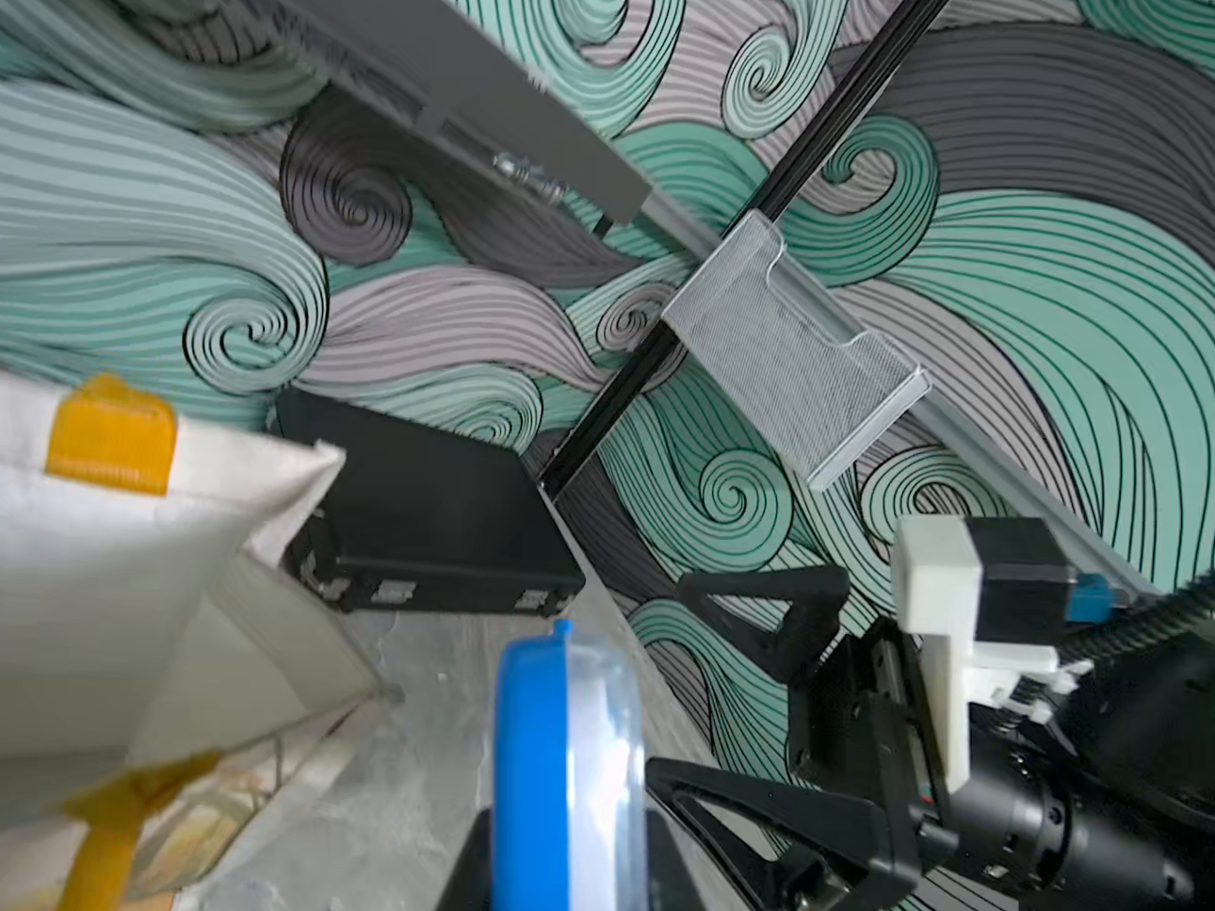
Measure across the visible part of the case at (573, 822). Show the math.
Real size ~ 1.8 cm
Edge pixels: (492, 822), (645, 822)
Apparent size = 645 - 492 = 153 px
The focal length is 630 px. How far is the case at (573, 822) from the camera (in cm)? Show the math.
Distance from the camera = focal length * real size / apparent size = 630 * 1.8 / 153 = 7.4 cm
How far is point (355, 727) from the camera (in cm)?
21.8
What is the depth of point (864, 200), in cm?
72.2
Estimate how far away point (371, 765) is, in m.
0.448
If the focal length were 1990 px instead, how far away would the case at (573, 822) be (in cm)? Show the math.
Distance from the camera = focal length * real size / apparent size = 1990 * 1.8 / 153 = 23.4 cm
